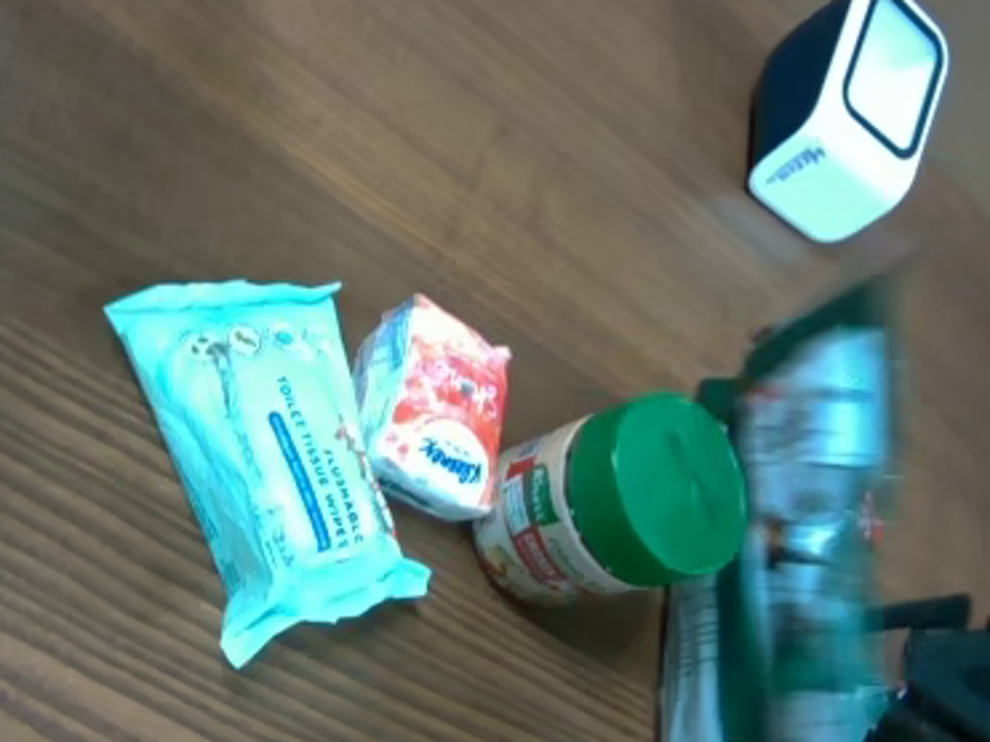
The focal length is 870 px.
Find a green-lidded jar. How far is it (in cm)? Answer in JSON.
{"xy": [617, 511], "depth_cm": 28.3}
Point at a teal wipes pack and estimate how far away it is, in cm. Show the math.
Location: (233, 345)
Opposite edges: (217, 285), (333, 620)
Size in pixels = √((333 - 217)² + (620 - 285)²) = 355 px
True size ≈ 11.9 cm
Distance from the camera = focal length × true size / size in pixels = 870 × 11.9 / 355 = 29.2 cm
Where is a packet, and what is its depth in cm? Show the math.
Location: (428, 366)
Opposite edges: (423, 507), (435, 304)
Size in pixels = √((435 - 423)² + (507 - 304)²) = 203 px
True size ≈ 7.7 cm
Distance from the camera = focal length × true size / size in pixels = 870 × 7.7 / 203 = 33.0 cm
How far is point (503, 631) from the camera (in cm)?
34.7
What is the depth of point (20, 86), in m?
0.30
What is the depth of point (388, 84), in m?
0.39
